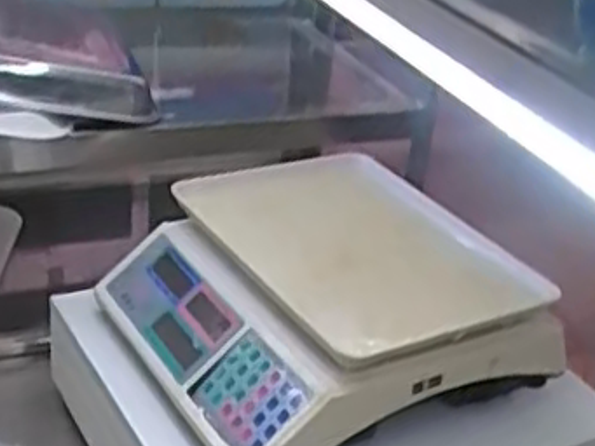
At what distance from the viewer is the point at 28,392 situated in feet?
3.581

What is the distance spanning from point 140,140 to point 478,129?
0.455m

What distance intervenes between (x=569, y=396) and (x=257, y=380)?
11.28 inches

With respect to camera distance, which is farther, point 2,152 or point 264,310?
point 2,152

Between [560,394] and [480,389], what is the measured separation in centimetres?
9.3

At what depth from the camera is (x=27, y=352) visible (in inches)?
43.25

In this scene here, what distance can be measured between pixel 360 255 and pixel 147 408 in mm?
226

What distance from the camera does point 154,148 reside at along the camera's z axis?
1046 mm

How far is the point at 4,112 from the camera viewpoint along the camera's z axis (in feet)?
3.076

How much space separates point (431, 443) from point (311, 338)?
13.2cm

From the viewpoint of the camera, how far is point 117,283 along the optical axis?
3.106 ft

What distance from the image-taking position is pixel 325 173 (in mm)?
1009

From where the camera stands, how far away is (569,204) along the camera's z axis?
1108 mm

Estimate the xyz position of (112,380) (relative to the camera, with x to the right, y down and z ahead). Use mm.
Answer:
(-162, 139, 928)

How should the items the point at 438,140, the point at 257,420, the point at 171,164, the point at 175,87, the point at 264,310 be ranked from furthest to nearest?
the point at 175,87
the point at 438,140
the point at 171,164
the point at 264,310
the point at 257,420

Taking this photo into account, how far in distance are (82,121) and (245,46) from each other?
1.430 ft

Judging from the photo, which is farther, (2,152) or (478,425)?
(2,152)

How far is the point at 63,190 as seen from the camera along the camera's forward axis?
1.296m

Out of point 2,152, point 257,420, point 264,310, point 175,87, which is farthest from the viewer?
point 175,87

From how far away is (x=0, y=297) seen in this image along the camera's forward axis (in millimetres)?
1469

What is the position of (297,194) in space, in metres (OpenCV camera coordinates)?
(0.000, -0.027, 0.987)

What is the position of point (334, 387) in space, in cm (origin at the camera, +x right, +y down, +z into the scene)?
(2.7, 12.3, 77.3)

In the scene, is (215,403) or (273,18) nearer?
(215,403)
